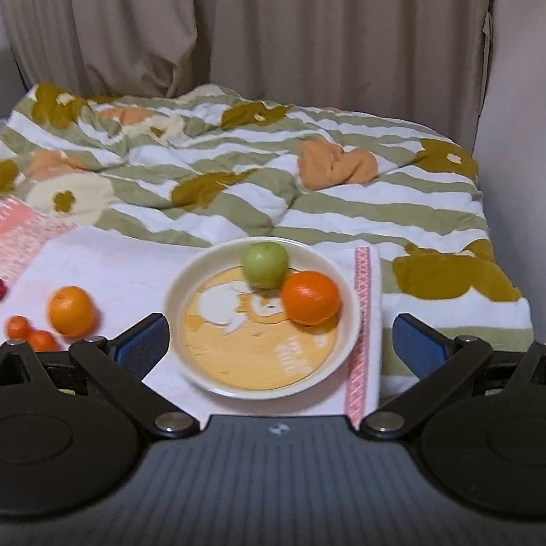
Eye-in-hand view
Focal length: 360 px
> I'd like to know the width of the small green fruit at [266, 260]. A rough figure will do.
0.05m.
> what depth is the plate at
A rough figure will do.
0.42m.
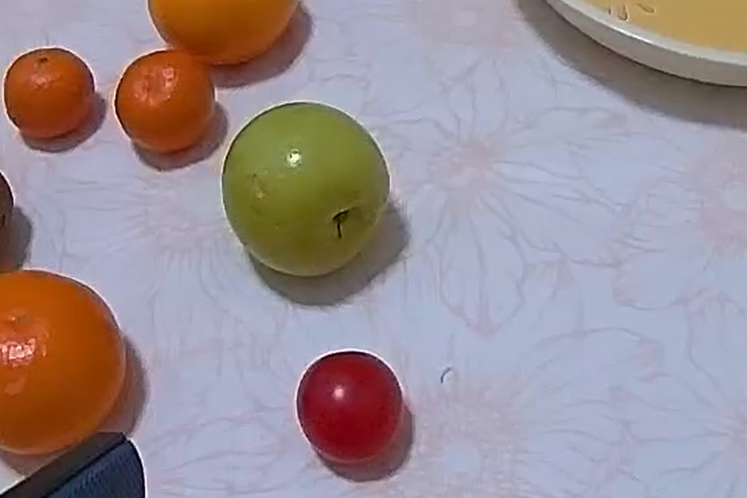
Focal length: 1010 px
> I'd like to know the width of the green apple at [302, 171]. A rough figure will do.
0.05m.
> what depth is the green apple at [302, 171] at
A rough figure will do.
0.30m.
